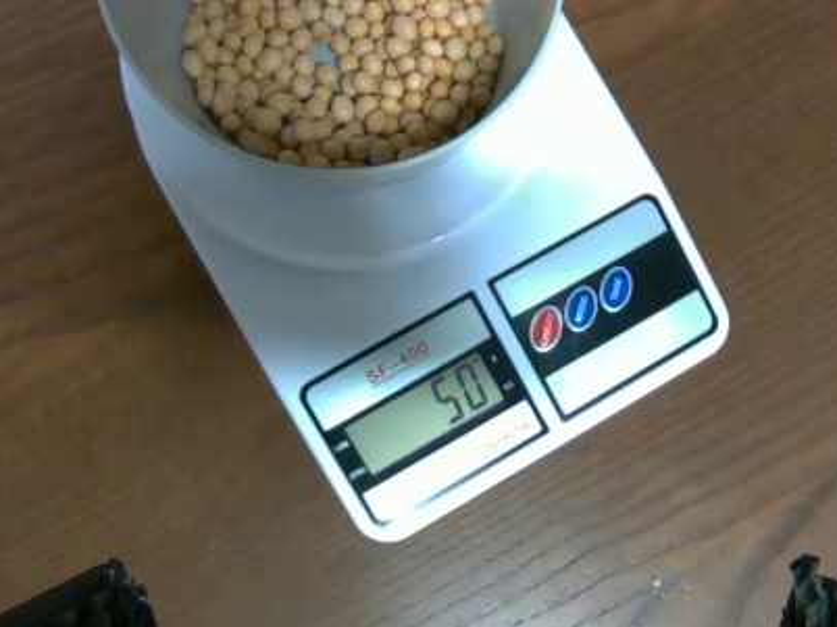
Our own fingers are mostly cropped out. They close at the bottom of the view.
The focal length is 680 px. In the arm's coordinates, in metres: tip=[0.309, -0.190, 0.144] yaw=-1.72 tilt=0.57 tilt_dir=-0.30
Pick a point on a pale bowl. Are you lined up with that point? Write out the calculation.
Pale bowl: pixel (319, 198)
Going straight down, the gripper lands at: (429, 519)
Gap right in the picture: about -0.034 m
Gap up in the picture: about 0.095 m
Picture right, in the arm's axes = (cos(yaw), sin(yaw)) = (cos(-1.72), sin(-1.72)) = (-0.149, -0.989)
Picture up, in the arm's axes = (-sin(yaw), cos(yaw)) = (0.989, -0.149)
Move = gap right * picture right + gap up * picture up = -0.034 * (-0.149, -0.989) + 0.095 * (0.989, -0.149) = (0.099, 0.019) m
Target = tip + move = (0.309, -0.190) + (0.099, 0.019) = (0.408, -0.171) m
Distance to move = sqrt(0.099^2 + 0.019^2) = 0.101 m
Lined up (within 0.02 m)? 0.101 >= 0.02, so no
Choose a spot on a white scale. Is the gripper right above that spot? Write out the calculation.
White scale: pixel (619, 144)
Going straight down, the gripper lands at: (429, 519)
Gap right in the picture: about 0.064 m
Gap up in the picture: about 0.131 m
Picture right, in the arm's axes = (cos(yaw), sin(yaw)) = (cos(-1.72), sin(-1.72)) = (-0.149, -0.989)
Picture up, in the arm's axes = (-sin(yaw), cos(yaw)) = (0.989, -0.149)
Move = gap right * picture right + gap up * picture up = 0.064 * (-0.149, -0.989) + 0.131 * (0.989, -0.149) = (0.120, -0.083) m
Target = tip + move = (0.309, -0.190) + (0.120, -0.083) = (0.429, -0.273) m
Distance to move = sqrt(0.120^2 + (-0.083)^2) = 0.146 m
Lined up (within 0.02 m)? 0.146 >= 0.02, so no
